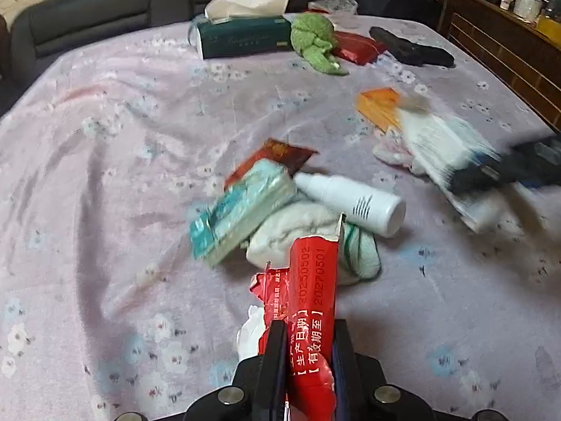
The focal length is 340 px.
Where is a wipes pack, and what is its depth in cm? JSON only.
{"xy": [241, 213], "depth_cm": 19.8}
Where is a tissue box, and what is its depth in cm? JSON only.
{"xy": [243, 36], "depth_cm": 42.8}
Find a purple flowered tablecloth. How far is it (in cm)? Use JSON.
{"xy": [93, 208], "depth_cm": 25.0}
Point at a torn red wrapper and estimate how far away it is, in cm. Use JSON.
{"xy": [311, 295], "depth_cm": 11.2}
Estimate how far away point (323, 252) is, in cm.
11.9
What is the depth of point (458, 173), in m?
0.220
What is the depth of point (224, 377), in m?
0.182
